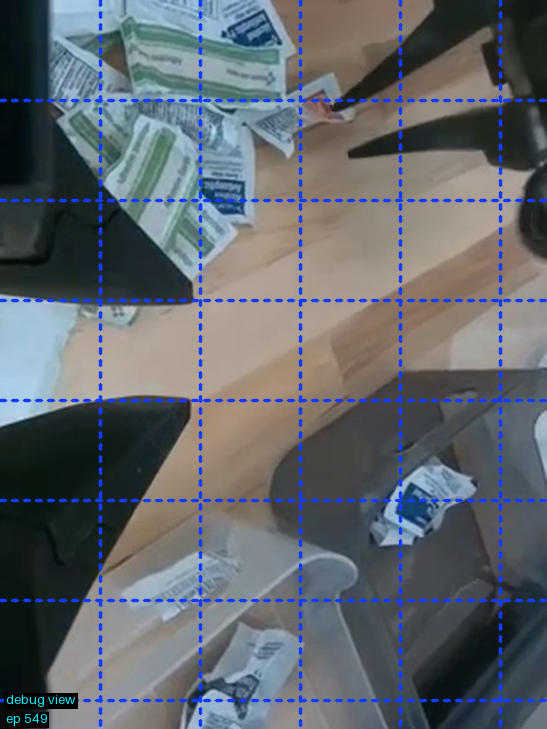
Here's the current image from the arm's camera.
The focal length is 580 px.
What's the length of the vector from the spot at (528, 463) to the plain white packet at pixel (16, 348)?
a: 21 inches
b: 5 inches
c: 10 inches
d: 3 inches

c

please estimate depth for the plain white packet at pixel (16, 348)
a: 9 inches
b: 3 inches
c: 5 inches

a

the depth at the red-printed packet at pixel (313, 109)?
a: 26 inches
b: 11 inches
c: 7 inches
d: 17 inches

b

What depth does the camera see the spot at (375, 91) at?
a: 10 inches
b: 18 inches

a

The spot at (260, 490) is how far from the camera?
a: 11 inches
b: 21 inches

a

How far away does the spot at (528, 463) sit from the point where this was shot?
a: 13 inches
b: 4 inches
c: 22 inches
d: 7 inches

a

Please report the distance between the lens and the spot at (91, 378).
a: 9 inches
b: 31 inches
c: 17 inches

a

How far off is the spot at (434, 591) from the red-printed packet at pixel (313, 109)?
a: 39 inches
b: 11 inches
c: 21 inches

b

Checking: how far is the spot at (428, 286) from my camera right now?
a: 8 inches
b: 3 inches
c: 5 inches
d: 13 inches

d

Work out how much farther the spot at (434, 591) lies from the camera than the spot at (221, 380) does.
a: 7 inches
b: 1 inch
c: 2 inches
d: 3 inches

d

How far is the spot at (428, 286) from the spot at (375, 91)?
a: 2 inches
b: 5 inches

b

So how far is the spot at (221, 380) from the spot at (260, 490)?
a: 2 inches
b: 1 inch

a

